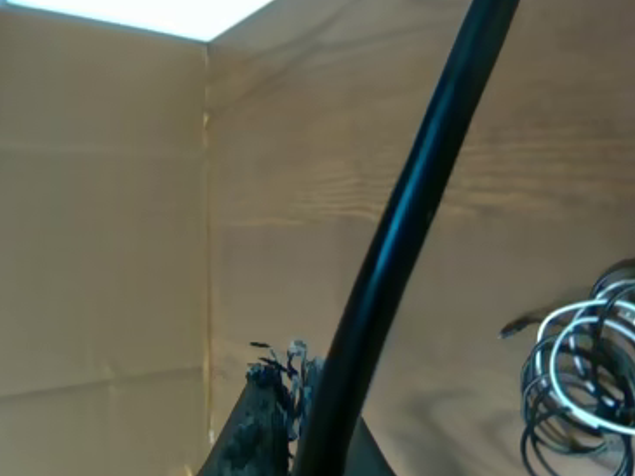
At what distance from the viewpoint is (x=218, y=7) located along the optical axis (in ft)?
2.920

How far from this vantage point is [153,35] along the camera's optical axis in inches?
38.49

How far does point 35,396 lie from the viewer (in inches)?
34.02

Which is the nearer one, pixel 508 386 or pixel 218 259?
pixel 508 386

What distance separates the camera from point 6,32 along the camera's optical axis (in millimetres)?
827

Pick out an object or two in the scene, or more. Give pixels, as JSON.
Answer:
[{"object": "cable", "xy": [428, 158]}]

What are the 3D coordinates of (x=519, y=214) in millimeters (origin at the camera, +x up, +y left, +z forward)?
(23, -189, 543)

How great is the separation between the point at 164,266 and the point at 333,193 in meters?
0.392

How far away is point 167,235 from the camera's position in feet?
3.266

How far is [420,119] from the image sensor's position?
0.635 meters

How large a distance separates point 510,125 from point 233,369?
635 mm

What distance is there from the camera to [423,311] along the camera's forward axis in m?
0.638

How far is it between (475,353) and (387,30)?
0.383 metres

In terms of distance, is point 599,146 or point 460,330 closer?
point 599,146

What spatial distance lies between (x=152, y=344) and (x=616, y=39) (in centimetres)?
81.9

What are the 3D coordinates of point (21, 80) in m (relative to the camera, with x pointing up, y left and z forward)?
(0.247, 0.464, 0.842)

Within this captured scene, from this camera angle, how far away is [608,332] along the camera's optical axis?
1.575ft

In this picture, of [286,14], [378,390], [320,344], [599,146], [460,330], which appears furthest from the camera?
[286,14]
